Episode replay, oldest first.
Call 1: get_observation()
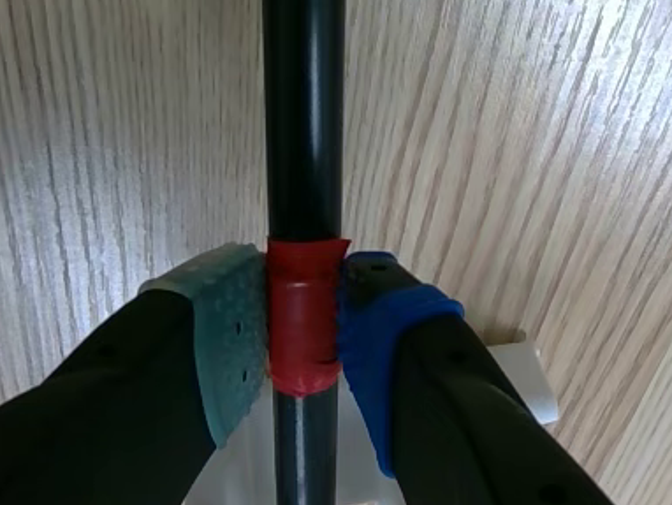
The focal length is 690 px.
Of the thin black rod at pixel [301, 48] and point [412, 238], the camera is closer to the thin black rod at pixel [301, 48].
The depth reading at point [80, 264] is 14.4 cm.
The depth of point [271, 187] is 10.1 cm.
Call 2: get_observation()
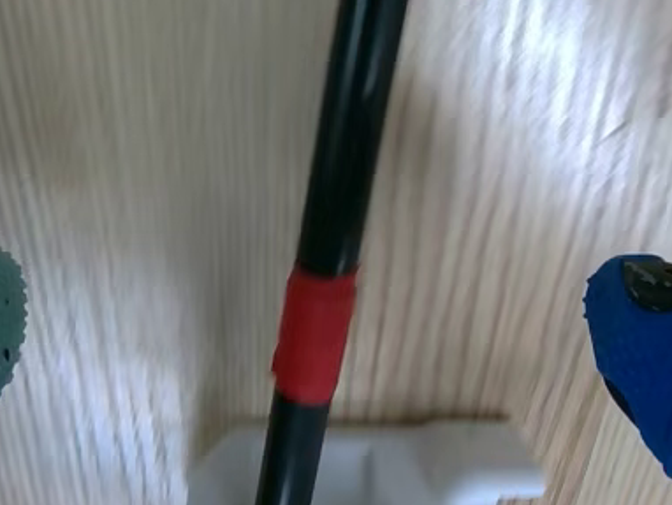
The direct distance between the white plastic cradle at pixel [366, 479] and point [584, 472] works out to 7.5 cm.
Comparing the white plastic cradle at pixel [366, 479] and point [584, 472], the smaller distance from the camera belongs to the white plastic cradle at pixel [366, 479].
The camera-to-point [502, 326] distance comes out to 16.6 cm.
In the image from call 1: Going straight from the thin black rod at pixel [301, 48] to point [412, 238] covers 6.5 cm.
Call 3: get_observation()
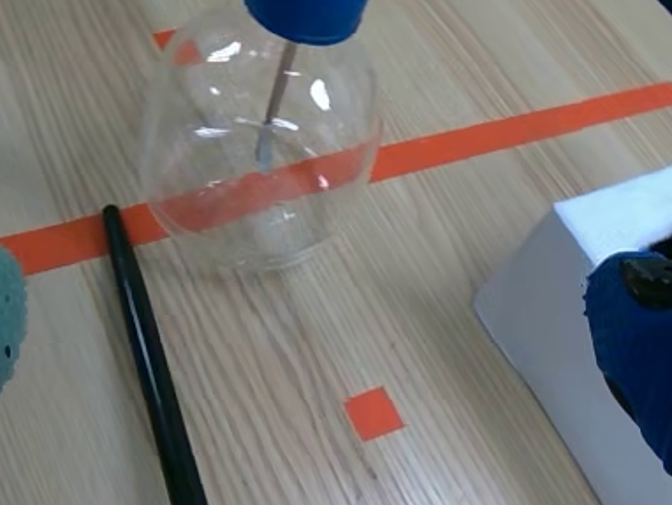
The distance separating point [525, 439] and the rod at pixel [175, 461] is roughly 14.6 cm.
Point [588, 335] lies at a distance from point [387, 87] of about 18.7 cm.
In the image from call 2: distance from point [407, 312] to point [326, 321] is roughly 4.3 cm
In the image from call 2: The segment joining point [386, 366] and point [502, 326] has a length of 3.0 cm.
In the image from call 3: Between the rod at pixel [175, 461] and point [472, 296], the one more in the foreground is the rod at pixel [175, 461].
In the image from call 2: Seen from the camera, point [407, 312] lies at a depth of 16.0 cm.
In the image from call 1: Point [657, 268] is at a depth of 15.7 cm.
